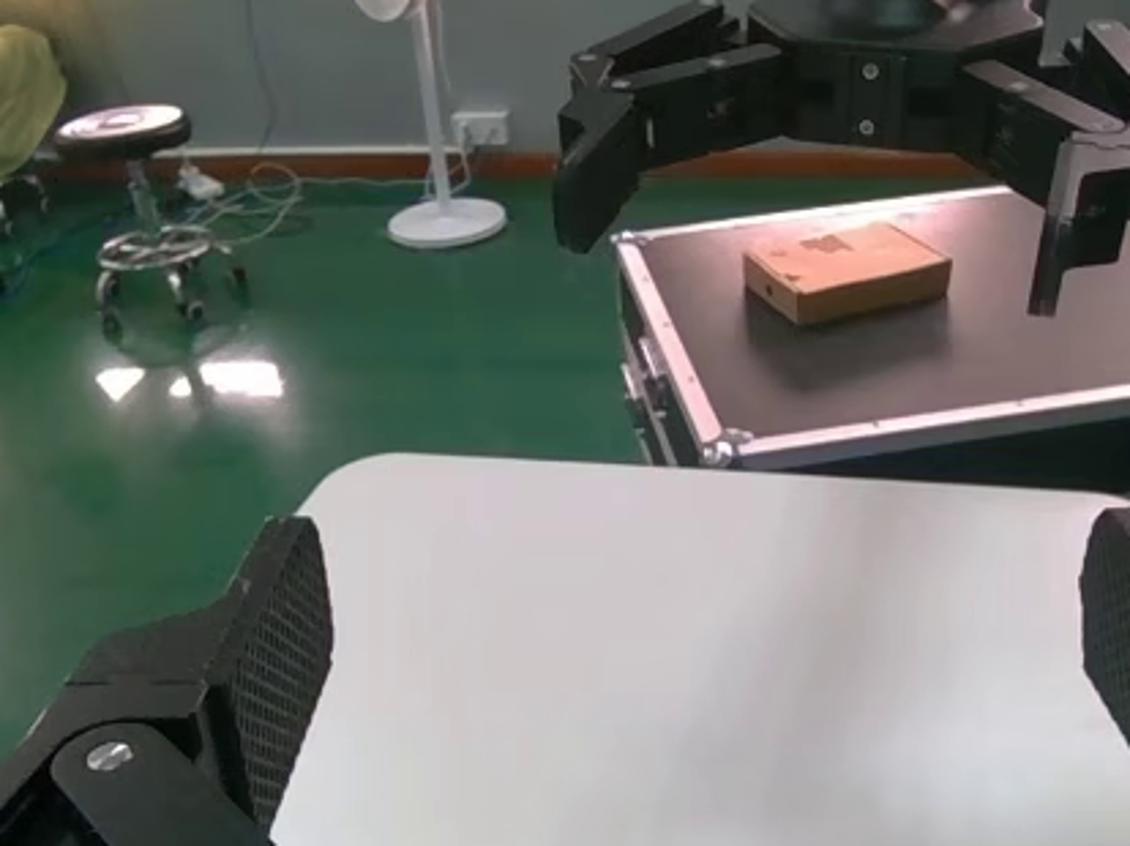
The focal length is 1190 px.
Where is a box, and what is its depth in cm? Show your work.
Location: (831, 276)
Endpoints: (749, 290), (943, 257)
Span in the image = sqrt((943 - 749)**2 + (290 - 257)**2) = 197 px
True span ~ 27.0 cm
Depth = focal length * true span / span in the image = 1190 * 27.0 / 197 = 163.1 cm
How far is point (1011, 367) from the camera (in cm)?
145.6
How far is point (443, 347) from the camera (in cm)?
283.8
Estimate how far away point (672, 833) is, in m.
0.567
